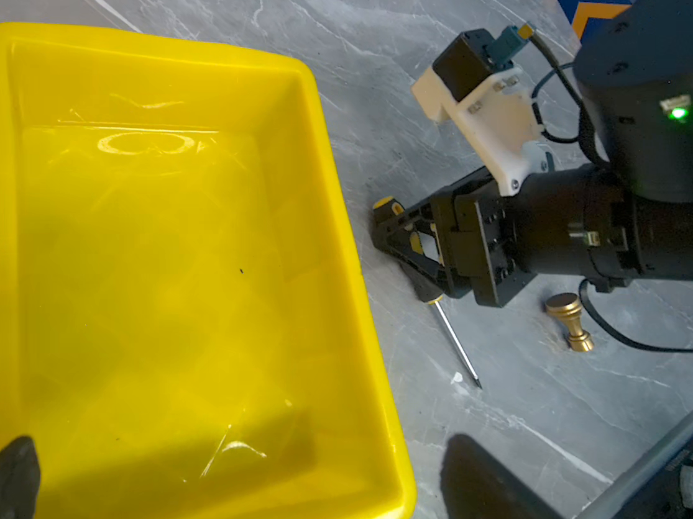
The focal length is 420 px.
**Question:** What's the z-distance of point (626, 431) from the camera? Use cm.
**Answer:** 46.7 cm.

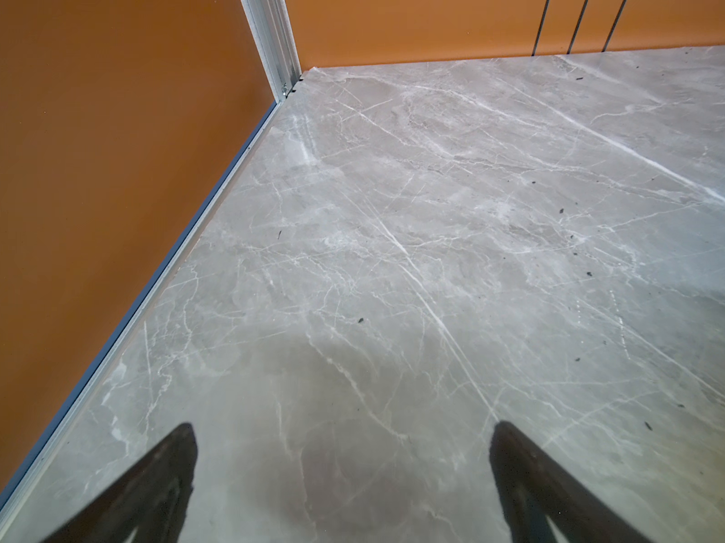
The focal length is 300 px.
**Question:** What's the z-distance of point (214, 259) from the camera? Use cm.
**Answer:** 25.2 cm.

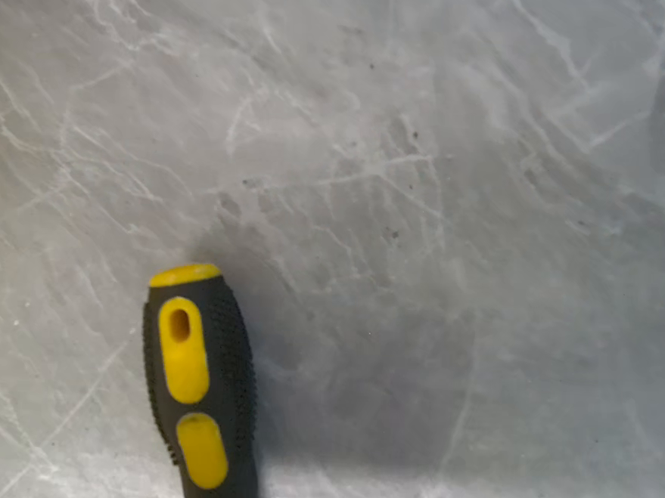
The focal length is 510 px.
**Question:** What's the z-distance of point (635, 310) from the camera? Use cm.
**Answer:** 14.3 cm.

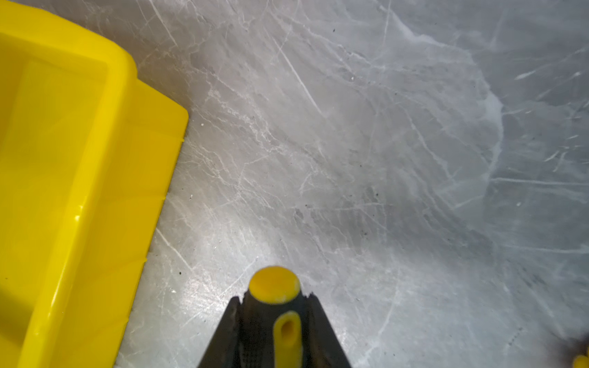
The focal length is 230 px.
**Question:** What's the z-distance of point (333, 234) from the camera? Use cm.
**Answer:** 16.5 cm.

